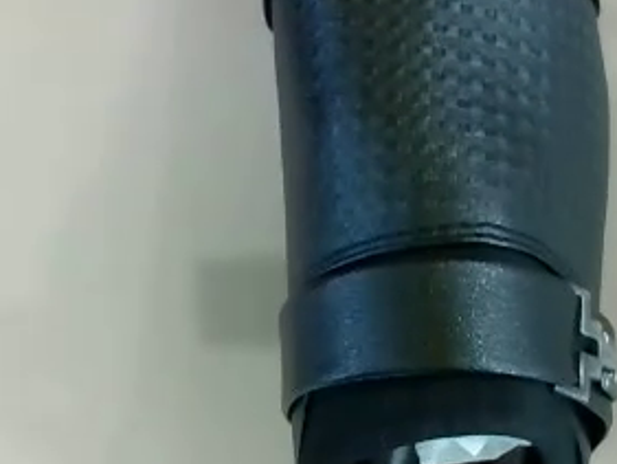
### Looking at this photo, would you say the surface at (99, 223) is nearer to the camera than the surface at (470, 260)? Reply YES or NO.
NO

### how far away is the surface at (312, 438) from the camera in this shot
The camera is 0.160 m from the surface at (312, 438).

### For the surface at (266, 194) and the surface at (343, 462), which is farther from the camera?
The surface at (266, 194) sits farther back.

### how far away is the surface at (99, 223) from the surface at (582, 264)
I'd say 0.150 m.

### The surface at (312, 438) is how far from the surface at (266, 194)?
It's about 0.095 m.

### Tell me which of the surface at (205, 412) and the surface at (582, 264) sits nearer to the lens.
It looks like the surface at (582, 264) is nearer.

